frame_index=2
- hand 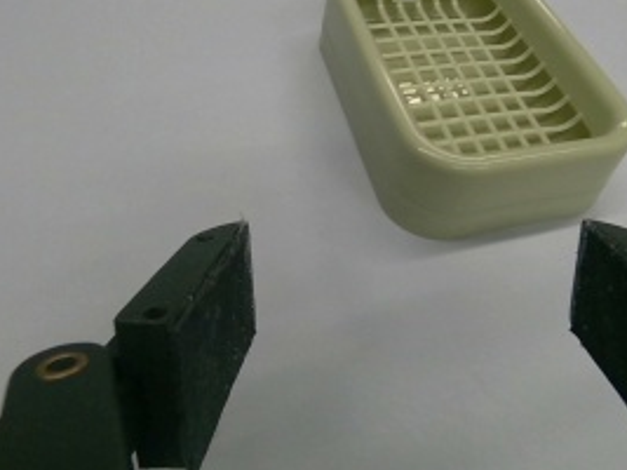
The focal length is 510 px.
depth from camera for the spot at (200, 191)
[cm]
approximately 17.7 cm

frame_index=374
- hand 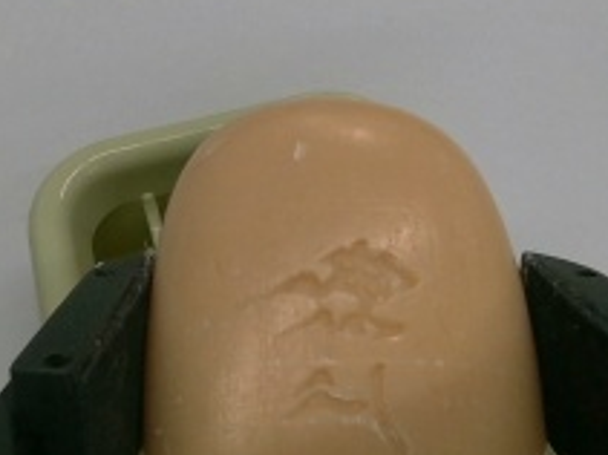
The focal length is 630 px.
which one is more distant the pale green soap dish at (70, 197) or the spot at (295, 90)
the spot at (295, 90)

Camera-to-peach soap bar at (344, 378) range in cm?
approximately 7.6 cm

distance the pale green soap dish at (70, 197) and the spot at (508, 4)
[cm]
approximately 16.0 cm

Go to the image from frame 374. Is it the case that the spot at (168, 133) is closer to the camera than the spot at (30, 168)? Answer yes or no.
yes

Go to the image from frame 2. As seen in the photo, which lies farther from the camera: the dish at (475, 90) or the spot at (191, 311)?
the dish at (475, 90)

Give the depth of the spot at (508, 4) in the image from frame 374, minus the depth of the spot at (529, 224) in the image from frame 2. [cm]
4.2 cm

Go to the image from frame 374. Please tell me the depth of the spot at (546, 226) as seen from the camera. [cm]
approximately 17.2 cm

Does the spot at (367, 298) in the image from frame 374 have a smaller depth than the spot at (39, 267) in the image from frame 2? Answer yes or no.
yes

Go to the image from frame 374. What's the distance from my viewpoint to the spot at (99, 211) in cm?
approximately 13.8 cm

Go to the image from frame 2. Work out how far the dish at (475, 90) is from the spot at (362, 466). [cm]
approximately 14.1 cm

